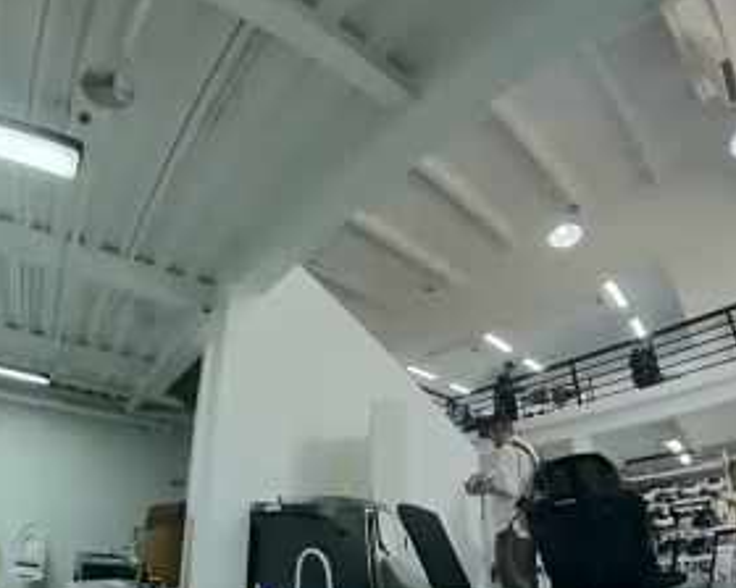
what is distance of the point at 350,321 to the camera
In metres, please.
4.383m.
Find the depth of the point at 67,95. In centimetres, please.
143.9cm.
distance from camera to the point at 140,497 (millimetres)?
3976mm.
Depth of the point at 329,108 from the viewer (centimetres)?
175.6cm.
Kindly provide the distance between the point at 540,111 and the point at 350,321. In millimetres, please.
3877mm.
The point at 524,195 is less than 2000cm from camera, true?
Yes.
